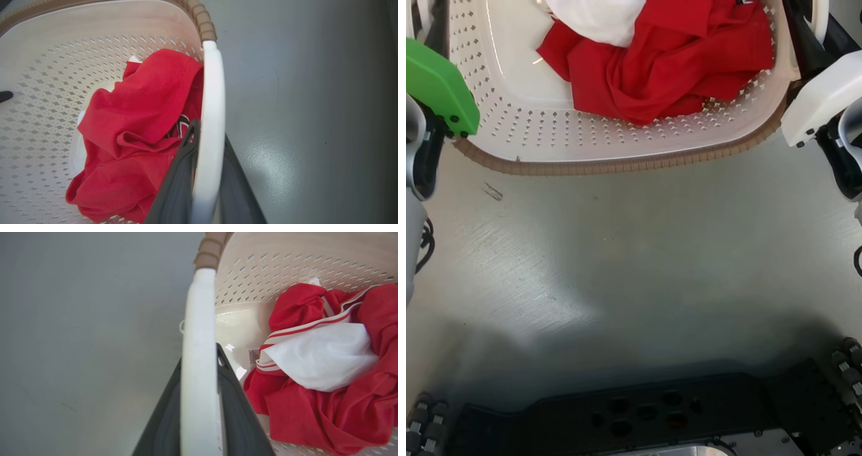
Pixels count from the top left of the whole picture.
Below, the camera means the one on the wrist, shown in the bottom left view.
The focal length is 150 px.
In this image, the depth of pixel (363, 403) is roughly 0.121 meters.
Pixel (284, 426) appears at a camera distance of 0.154 meters.
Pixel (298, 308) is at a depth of 0.200 meters.
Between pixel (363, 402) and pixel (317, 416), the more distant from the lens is pixel (317, 416).
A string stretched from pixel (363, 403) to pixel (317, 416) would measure 0.040 meters.
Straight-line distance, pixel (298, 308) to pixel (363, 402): 0.125 meters.
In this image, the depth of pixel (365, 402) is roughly 0.120 meters.
